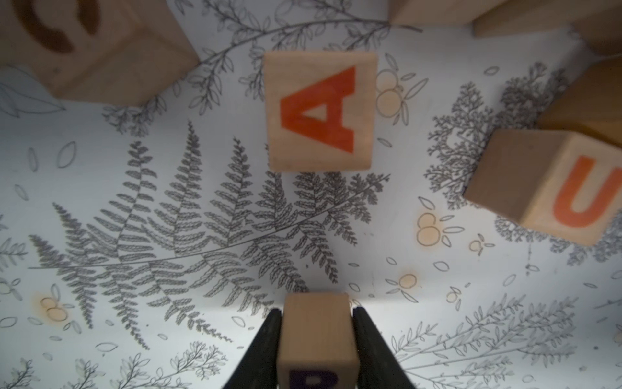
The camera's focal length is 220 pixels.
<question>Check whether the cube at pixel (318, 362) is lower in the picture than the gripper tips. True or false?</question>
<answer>True.</answer>
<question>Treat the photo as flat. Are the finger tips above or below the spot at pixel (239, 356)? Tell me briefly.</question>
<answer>The finger tips appear above the spot at pixel (239, 356) in the photo.</answer>
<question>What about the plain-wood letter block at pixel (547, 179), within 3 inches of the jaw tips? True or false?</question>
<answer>False.</answer>
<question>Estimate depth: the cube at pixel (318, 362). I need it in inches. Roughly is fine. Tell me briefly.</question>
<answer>The z-distance from the camera to the cube at pixel (318, 362) is 3 inches.</answer>
